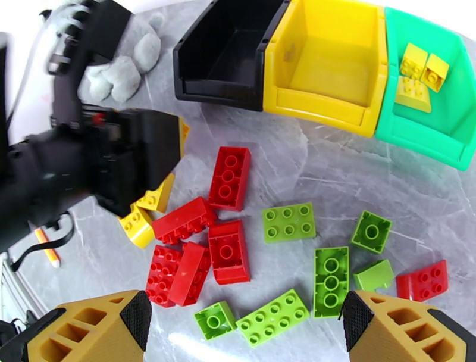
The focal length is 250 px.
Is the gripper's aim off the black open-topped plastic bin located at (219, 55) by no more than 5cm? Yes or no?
no

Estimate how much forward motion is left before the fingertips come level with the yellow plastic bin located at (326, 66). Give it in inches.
around 10.7in

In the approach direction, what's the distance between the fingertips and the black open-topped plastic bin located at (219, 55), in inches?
around 13.1in

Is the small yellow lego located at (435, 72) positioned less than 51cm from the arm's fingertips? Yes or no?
yes

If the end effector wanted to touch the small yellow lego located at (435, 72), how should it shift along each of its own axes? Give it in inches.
9.5in right, 4.2in up and 7.9in forward

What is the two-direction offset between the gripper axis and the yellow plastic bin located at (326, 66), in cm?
10.5cm right and 8.5cm up

